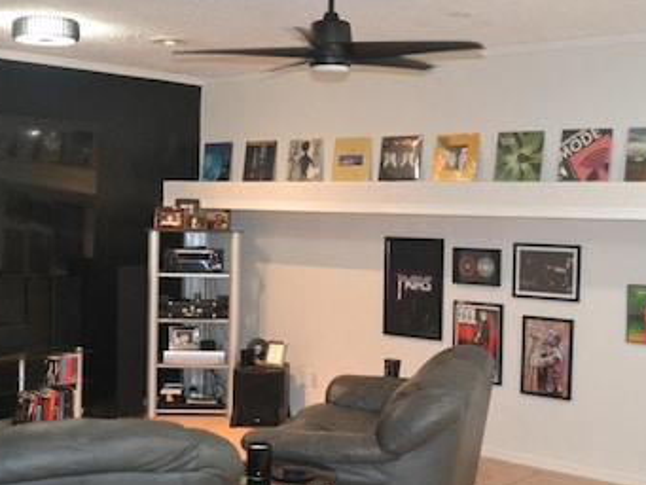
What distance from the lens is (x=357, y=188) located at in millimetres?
6926

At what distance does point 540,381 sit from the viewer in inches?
256

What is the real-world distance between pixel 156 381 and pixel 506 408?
2.58 meters

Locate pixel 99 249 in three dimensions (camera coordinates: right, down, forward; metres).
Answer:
(-1.69, 0.05, 7.60)

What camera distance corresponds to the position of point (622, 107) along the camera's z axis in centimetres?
610

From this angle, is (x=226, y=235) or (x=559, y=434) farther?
(x=226, y=235)

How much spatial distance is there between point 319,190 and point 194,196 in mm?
1176

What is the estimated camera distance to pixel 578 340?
20.8 feet

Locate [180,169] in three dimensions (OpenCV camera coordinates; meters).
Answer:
(-1.15, -0.59, 8.16)

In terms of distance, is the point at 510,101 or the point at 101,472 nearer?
the point at 101,472

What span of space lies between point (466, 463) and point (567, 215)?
174 cm

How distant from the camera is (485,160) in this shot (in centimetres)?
667

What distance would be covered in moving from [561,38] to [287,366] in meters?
3.03

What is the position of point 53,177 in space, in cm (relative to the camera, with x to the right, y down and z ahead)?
(-187, -45, 698)

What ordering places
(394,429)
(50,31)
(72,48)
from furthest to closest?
(72,48) → (50,31) → (394,429)

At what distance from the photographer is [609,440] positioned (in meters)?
6.26

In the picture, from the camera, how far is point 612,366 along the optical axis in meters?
6.21

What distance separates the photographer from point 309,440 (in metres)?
4.47

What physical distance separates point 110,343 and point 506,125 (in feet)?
10.5

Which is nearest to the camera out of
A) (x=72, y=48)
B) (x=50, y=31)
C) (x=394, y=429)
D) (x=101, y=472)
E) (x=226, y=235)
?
(x=101, y=472)

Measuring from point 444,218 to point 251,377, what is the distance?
5.93 ft

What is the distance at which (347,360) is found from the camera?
743 centimetres

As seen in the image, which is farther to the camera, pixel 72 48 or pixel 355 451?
pixel 72 48
